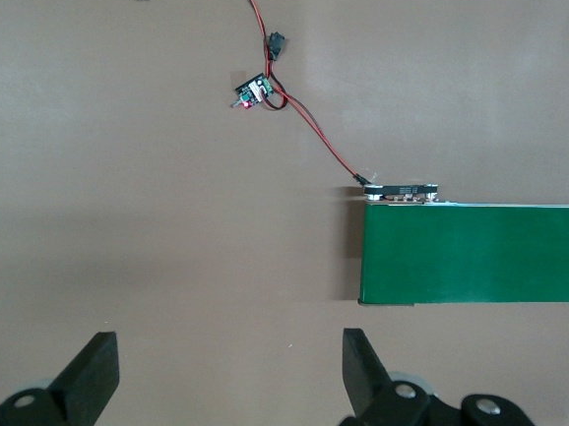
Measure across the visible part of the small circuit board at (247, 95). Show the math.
Real span ≈ 6.4 cm
Edges: (232, 104), (269, 83)
Span in pixels = sqrt((269 - 232)^2 + (104 - 83)^2) = 43 px
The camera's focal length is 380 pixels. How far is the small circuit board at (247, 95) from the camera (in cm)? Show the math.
Depth = focal length * real span / span in pixels = 380 * 6.4 / 43 = 56.6 cm
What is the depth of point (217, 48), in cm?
57.2
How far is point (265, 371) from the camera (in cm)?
64.3
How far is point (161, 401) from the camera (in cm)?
64.0
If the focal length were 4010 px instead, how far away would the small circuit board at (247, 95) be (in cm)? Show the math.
Depth = focal length * real span / span in pixels = 4010 * 6.4 / 43 = 596.8 cm
